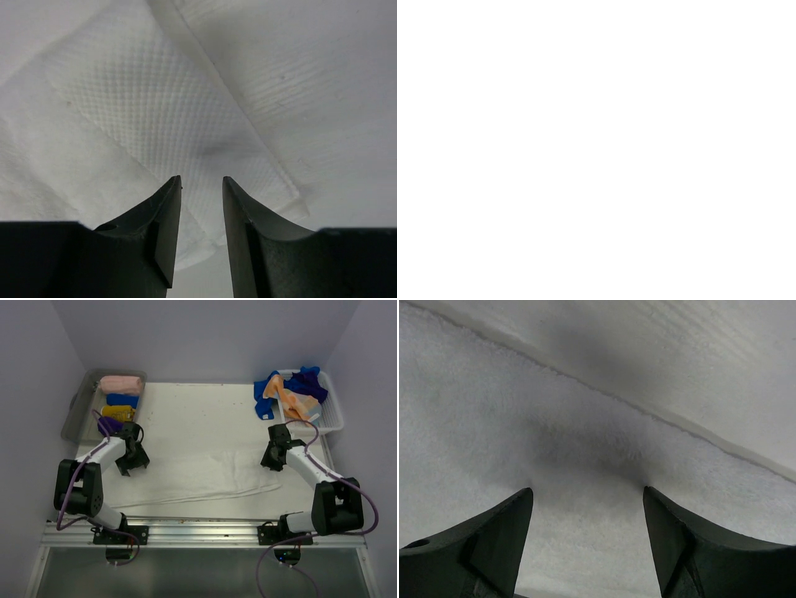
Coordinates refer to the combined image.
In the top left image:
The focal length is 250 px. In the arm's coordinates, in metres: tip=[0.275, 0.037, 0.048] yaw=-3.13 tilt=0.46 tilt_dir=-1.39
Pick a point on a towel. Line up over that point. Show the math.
Towel: at (123, 106)
Where the gripper would land: (206, 155)
Offset right in the image ≈ -0.058 m
Offset up in the image ≈ 0.038 m
Image right, in the arm's axes = (cos(yaw), sin(yaw)) = (cos(-3.13), sin(-3.13)) = (-1.000, -0.012)
Image up, in the arm's axes = (-sin(yaw), cos(yaw)) = (0.012, -1.000)
Move = offset right × image right + offset up × image up = -0.058 × (-1.000, -0.012) + 0.038 × (0.012, -1.000) = (0.058, -0.037) m
New position = tip + move = (0.275, 0.037) + (0.058, -0.037) = (0.333, 0.000) m
Length of the move = √(0.058² + (-0.037)²) = 0.069 m
Lined up before moving (within 0.02 m)? 0.069 ≥ 0.02, so no
